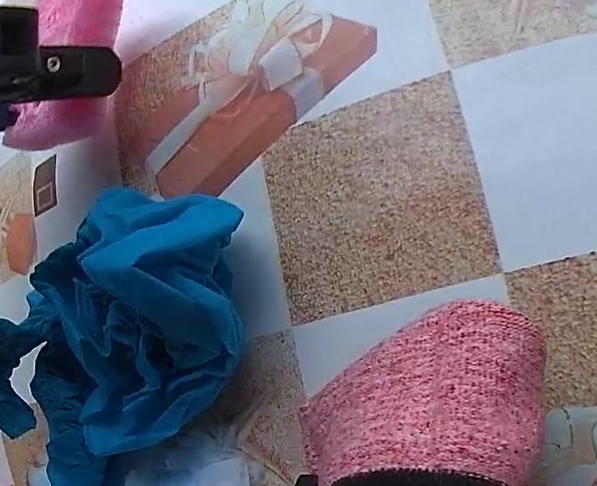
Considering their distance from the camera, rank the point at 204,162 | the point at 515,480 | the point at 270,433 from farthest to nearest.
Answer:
the point at 204,162 > the point at 270,433 > the point at 515,480

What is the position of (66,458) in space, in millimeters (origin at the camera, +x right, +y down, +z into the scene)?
(-84, 69, 166)

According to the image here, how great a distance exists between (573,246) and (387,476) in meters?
0.08

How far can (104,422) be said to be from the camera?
0.15m

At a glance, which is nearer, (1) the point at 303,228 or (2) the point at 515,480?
(2) the point at 515,480

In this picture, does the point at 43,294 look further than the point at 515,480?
Yes

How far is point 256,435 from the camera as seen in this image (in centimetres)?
17.1

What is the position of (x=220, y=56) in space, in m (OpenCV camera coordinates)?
(-0.031, -0.070, 0.196)

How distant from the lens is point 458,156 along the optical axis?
148 mm

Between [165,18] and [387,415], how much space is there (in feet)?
0.63

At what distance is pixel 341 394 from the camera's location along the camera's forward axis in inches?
4.34

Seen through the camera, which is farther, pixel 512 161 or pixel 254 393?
pixel 254 393

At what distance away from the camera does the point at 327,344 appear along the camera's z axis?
6.37 inches

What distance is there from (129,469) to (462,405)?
5.40 inches

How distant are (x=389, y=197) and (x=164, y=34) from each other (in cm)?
12.6

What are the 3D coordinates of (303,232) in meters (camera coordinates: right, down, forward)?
(0.001, -0.003, 0.170)

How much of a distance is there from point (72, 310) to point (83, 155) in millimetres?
97

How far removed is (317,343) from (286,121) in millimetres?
73

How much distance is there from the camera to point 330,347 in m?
0.16

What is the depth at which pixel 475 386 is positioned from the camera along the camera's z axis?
0.09 meters

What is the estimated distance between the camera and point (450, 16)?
0.506ft

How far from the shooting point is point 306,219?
0.559ft

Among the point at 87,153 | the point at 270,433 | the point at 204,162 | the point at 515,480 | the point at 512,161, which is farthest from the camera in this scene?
the point at 87,153
